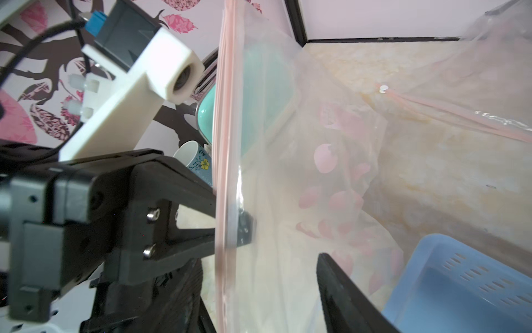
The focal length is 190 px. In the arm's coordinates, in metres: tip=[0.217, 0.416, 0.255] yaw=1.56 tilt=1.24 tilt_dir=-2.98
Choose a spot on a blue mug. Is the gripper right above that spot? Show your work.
Blue mug: at (191, 154)
Where the gripper would land: (338, 313)
Error right in the image ≈ -0.253 m
Error up in the image ≈ 0.288 m
Image right, in the arm's axes = (cos(yaw), sin(yaw)) = (cos(1.56), sin(1.56)) = (0.011, 1.000)
Image up, in the arm's axes = (-sin(yaw), cos(yaw)) = (-1.000, 0.011)
Move = error right × image right + error up × image up = -0.253 × (0.011, 1.000) + 0.288 × (-1.000, 0.011) = (-0.291, -0.250) m
Target = tip + move = (0.217, 0.416) + (-0.291, -0.250) = (-0.074, 0.166) m
Length of the move = √((-0.291)² + (-0.250)²) = 0.384 m
Lined up (within 0.02 m)? 0.384 ≥ 0.02, so no
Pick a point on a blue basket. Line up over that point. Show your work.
Blue basket: at (457, 292)
Where the gripper would land: (338, 313)
Error right in the image ≈ 0.135 m
Error up in the image ≈ 0.015 m
Image right, in the arm's axes = (cos(yaw), sin(yaw)) = (cos(1.56), sin(1.56)) = (0.011, 1.000)
Image up, in the arm's axes = (-sin(yaw), cos(yaw)) = (-1.000, 0.011)
Move = error right × image right + error up × image up = 0.135 × (0.011, 1.000) + 0.015 × (-1.000, 0.011) = (-0.014, 0.135) m
Target = tip + move = (0.217, 0.416) + (-0.014, 0.135) = (0.203, 0.551) m
Length of the move = √((-0.014)² + 0.135²) = 0.136 m
Lined up before the move (within 0.02 m)? 0.136 ≥ 0.02, so no
